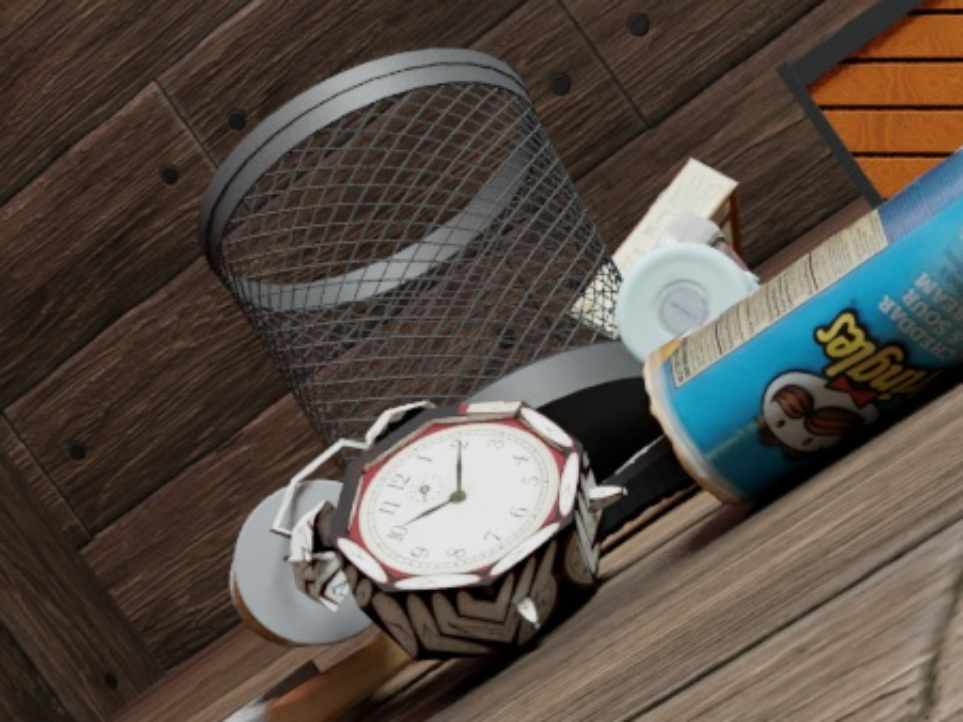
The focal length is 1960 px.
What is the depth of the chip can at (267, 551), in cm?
99.3
